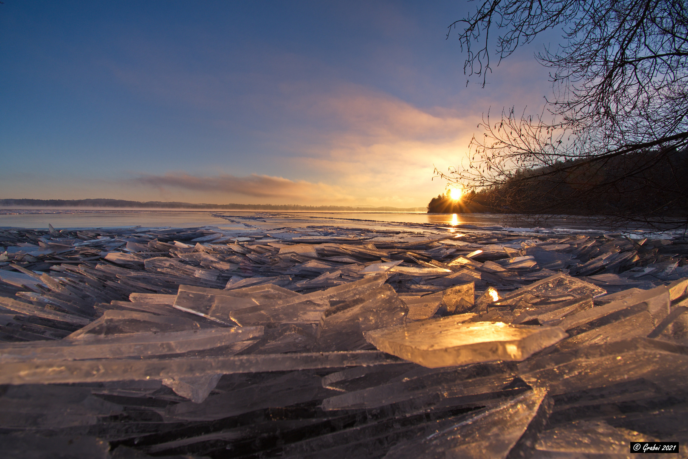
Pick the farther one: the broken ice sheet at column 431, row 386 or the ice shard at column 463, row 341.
the broken ice sheet
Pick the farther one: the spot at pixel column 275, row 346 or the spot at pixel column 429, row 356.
the spot at pixel column 275, row 346
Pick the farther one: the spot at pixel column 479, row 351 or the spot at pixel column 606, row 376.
the spot at pixel column 606, row 376
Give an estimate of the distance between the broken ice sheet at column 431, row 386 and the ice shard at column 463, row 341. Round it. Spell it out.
thirteen centimetres
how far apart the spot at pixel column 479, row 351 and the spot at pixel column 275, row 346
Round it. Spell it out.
forty-one centimetres
